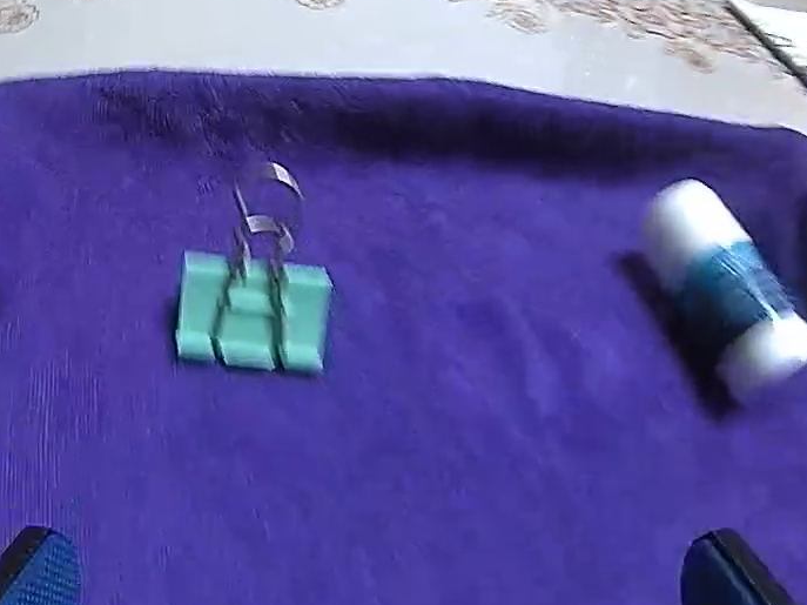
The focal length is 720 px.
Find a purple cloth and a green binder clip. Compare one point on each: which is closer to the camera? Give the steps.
Purple cloth: pixel (376, 597), depth ≈ 17.3 cm
Green binder clip: pixel (259, 315), depth ≈ 19.9 cm
Compare the depths: 17.3 < 19.9
Closer to the camera: purple cloth
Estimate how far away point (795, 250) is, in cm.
27.1
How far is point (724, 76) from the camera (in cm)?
37.9
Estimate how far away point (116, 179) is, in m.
0.222
